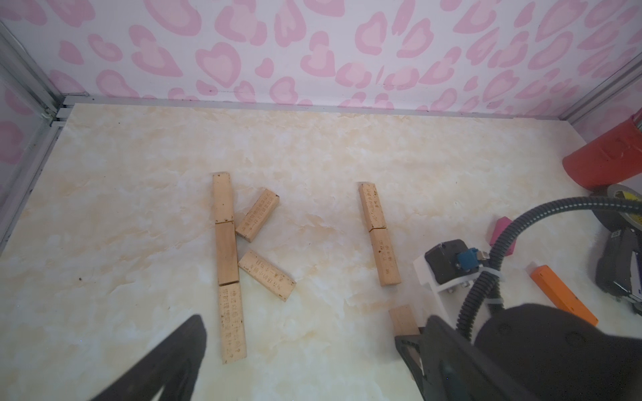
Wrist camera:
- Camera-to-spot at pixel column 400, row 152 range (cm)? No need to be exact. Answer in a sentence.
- Measured from the camera, the spot at pixel column 400, row 152 is 44 cm away.
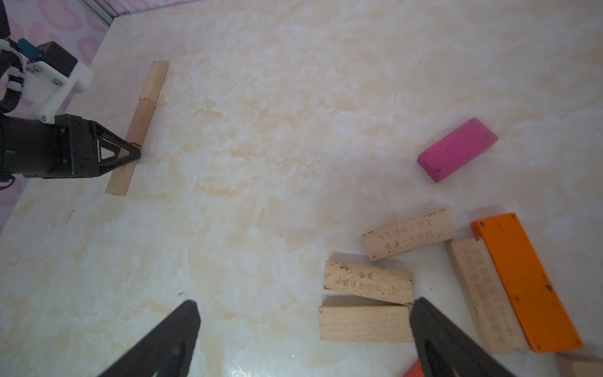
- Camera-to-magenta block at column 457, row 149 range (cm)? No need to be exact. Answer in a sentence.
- Measured from the camera, the magenta block at column 457, row 149 is 20 cm away.
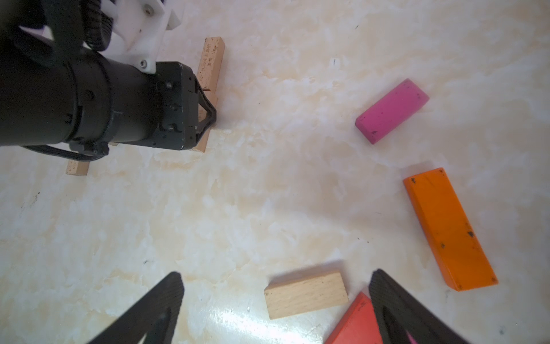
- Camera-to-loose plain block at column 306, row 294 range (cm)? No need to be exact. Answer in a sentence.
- Measured from the camera, the loose plain block at column 306, row 294 is 18 cm away.
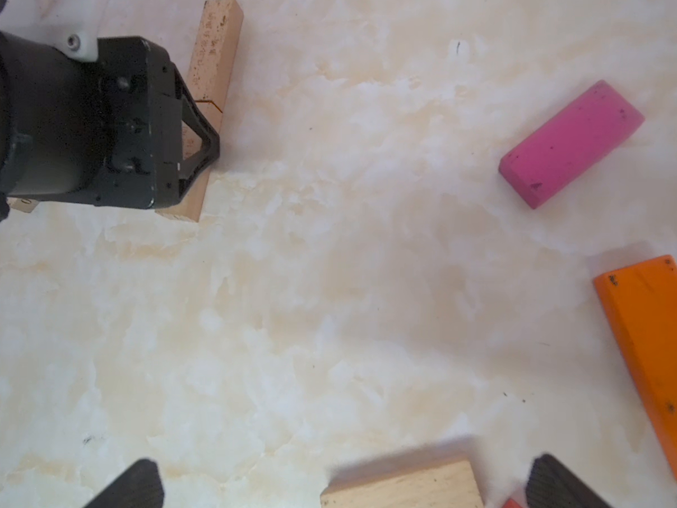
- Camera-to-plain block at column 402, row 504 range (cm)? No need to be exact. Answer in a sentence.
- Measured from the camera, the plain block at column 402, row 504 is 18 cm away.
